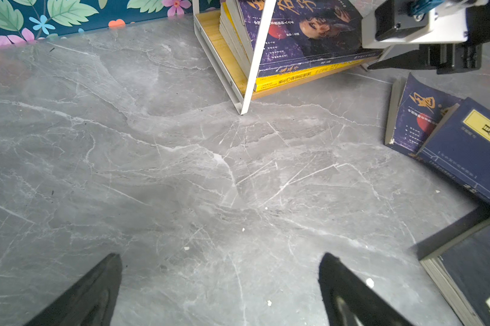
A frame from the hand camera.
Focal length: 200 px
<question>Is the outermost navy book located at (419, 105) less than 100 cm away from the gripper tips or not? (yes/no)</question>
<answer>Yes.</answer>
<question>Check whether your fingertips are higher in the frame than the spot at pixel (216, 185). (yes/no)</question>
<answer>No.</answer>
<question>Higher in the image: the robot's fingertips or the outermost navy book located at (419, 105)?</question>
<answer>The outermost navy book located at (419, 105).</answer>
